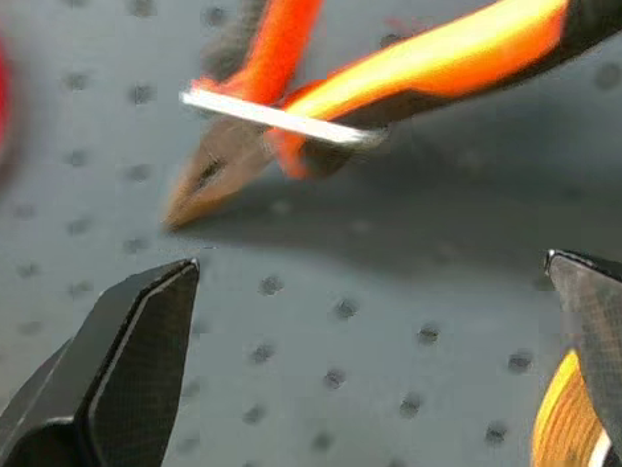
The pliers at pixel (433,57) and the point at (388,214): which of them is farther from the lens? The point at (388,214).
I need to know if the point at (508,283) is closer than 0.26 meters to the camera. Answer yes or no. Yes.
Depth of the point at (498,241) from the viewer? ~0.129 meters.
